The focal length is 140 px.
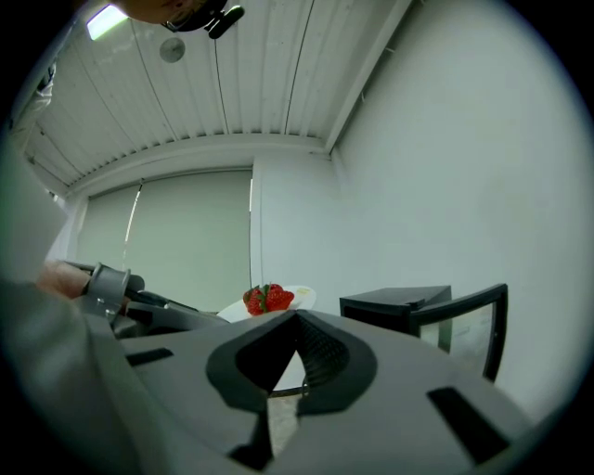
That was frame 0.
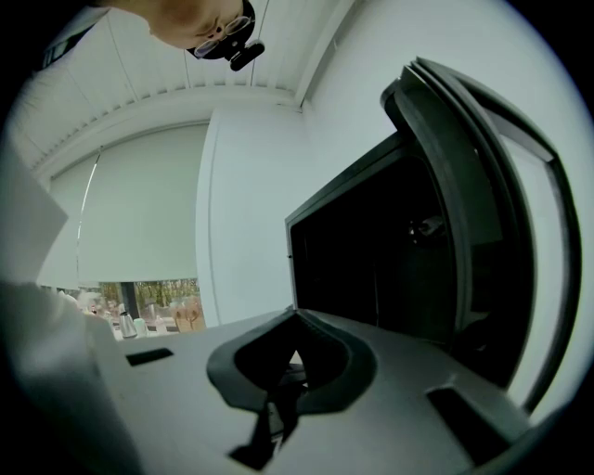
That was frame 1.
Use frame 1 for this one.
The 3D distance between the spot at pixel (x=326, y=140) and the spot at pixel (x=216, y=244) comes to 4 ft.
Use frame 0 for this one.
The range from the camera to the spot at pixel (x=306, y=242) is 4 ft.
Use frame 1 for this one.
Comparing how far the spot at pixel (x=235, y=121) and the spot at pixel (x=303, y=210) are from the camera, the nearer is the spot at pixel (x=303, y=210).
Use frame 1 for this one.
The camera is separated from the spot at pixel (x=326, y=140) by 4 ft.
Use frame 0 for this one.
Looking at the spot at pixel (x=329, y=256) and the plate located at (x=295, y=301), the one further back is the spot at pixel (x=329, y=256).
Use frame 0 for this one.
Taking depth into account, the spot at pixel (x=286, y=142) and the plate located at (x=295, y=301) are 6 ft apart.
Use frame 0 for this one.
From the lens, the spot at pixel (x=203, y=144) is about 4 ft away.
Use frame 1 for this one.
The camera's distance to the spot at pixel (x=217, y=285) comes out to 3 ft.
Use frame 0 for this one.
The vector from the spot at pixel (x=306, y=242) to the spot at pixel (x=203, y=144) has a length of 6 ft.
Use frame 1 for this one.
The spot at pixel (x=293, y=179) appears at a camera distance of 4 ft.
